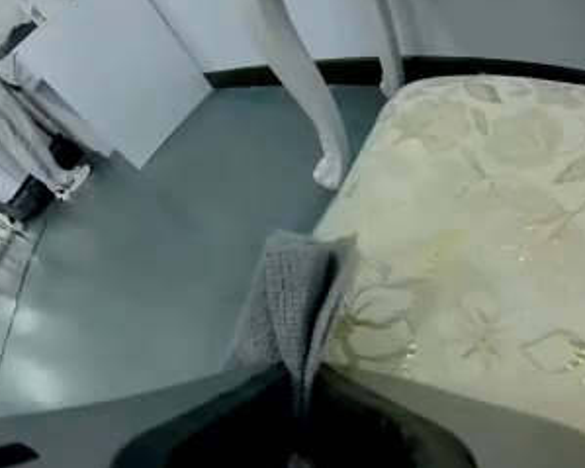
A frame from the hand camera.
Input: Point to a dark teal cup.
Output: Not in this picture
Input: Locate the cloth with one point.
Output: (x=290, y=286)
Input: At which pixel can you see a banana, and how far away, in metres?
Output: Not visible
Input: Pixel (x=177, y=404) is how far from the camera? Give it in metres. Roughly is fine.
Output: 0.08 m
Input: I need to know which is nearer the camera, pixel (x=278, y=357) or pixel (x=362, y=26).
Output: Pixel (x=278, y=357)
